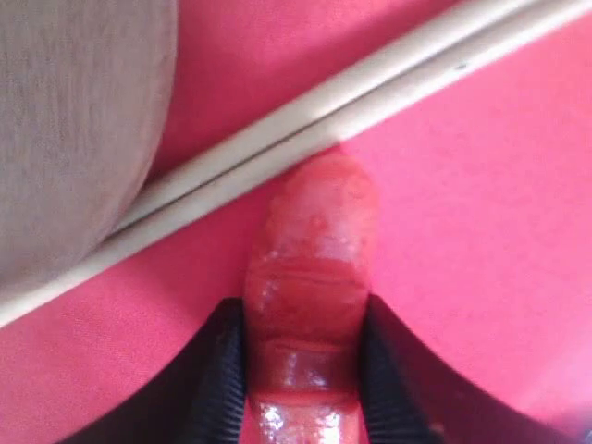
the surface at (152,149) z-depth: 3.9 inches.
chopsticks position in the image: (305,121)
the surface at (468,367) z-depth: 5.0 inches.
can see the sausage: Yes.
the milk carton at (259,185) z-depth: No milk carton visible.
